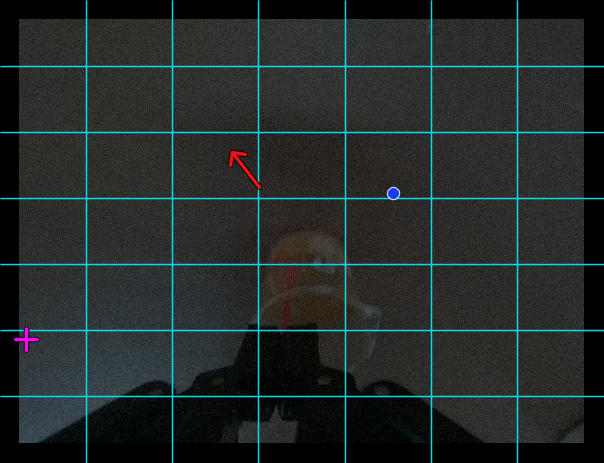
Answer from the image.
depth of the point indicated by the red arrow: 10 in
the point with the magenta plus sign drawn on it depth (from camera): 13 in
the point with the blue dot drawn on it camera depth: 11 in
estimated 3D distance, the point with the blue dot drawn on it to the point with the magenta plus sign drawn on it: 15 in
